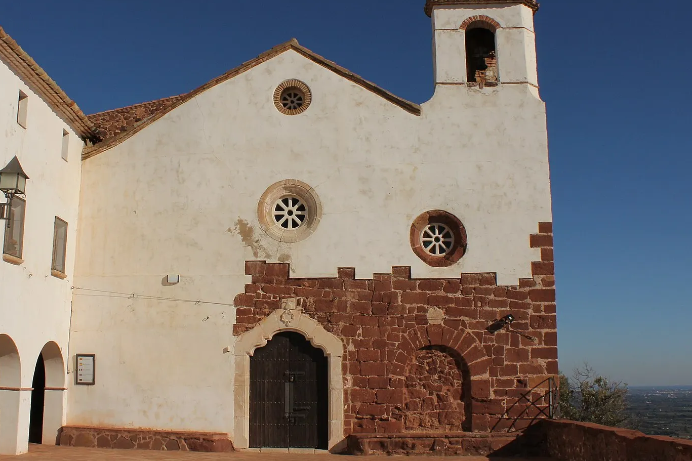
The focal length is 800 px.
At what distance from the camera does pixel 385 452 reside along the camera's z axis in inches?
592

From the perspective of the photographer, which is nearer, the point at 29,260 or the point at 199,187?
the point at 29,260

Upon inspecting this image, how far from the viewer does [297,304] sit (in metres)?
15.8

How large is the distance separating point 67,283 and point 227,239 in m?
3.35

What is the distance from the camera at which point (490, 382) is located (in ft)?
51.1

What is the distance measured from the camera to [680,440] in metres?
9.39

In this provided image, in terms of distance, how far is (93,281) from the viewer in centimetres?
1607

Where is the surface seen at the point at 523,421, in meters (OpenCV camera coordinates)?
(3.35, 3.62, 15.47)

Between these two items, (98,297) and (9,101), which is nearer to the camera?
(9,101)

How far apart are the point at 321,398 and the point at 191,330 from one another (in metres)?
2.89

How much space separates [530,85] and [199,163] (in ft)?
23.2

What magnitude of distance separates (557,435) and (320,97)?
7957mm

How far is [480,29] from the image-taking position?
17.7 metres

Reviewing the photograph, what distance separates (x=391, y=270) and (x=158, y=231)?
15.7 ft

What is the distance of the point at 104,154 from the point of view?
54.3ft

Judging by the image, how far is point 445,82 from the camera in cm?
1670

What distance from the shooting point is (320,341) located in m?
15.6

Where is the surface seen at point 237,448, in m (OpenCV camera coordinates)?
(-2.09, 4.18, 15.31)

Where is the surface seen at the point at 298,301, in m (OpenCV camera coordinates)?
(-0.94, 1.41, 15.77)

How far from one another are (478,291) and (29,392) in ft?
28.1

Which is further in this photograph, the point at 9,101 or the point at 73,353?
the point at 73,353
